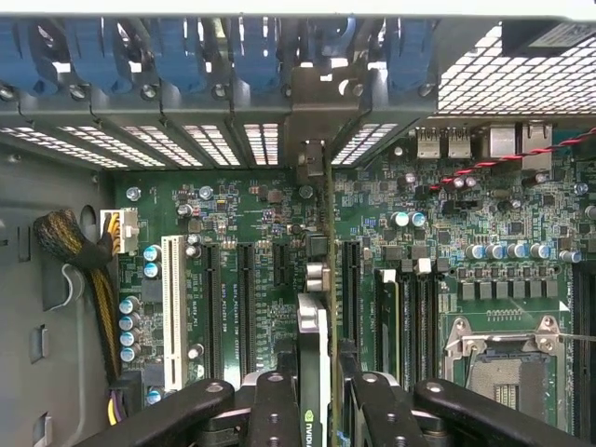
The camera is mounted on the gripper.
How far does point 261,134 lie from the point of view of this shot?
Around 13.6 centimeters.
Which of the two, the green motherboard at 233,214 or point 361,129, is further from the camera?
I'd go with the green motherboard at 233,214.
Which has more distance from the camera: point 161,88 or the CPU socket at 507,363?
The CPU socket at 507,363 is further.
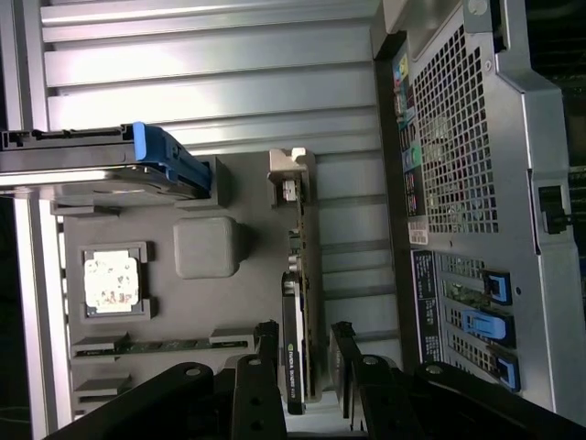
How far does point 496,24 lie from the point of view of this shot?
Around 16.6 centimeters.
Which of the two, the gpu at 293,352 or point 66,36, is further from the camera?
I'd go with point 66,36.
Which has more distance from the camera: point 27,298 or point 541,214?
Point 27,298 is further.
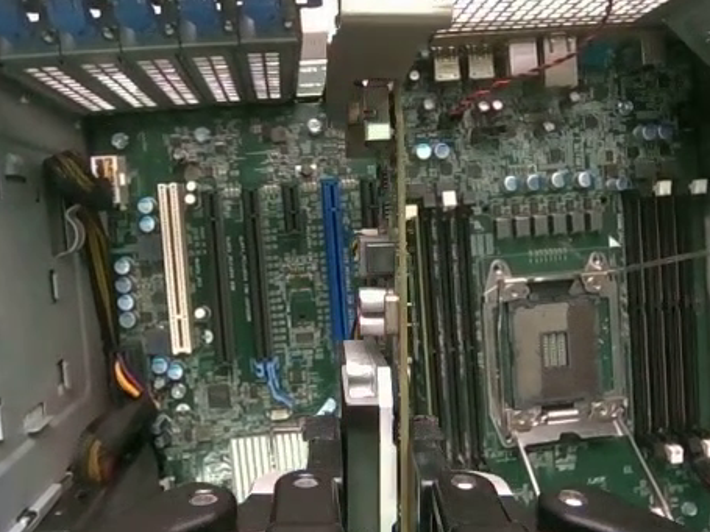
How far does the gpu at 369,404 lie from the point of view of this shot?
Around 13.6 centimeters.
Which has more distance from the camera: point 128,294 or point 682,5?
Point 128,294 is further.
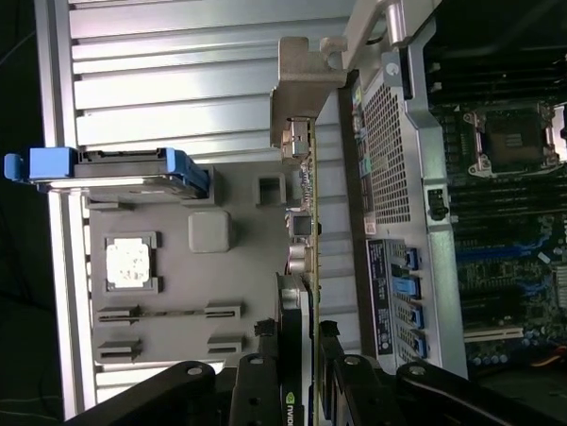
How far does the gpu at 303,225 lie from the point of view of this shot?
Around 15.5 centimeters.
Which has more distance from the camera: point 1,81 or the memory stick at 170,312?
Point 1,81 is further.
